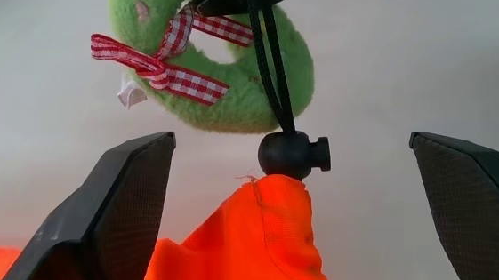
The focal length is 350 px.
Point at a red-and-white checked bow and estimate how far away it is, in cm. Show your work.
Pixel: (179, 81)
Opposite edges: (154, 88), (182, 8)
Size in pixels = √((182 − 154)² + (88 − 8)²) = 85 px
True size ≈ 2.5 cm
Depth = focal length × true size ÷ size in pixels = 350 × 2.5 ÷ 85 = 10.3 cm
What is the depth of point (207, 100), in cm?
10.4
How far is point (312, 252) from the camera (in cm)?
9.2
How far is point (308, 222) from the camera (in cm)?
9.8
